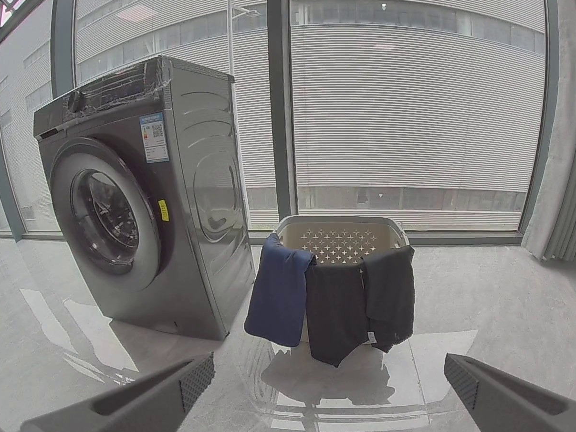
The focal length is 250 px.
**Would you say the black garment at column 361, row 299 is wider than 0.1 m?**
Yes

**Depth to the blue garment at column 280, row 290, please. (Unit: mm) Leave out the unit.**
620

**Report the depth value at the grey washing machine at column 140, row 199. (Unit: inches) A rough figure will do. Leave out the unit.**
19

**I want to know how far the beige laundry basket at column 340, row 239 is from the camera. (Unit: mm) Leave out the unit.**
858

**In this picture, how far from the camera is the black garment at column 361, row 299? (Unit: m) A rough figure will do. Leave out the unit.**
0.62

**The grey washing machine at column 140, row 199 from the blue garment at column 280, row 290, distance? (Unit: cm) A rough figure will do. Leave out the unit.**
41

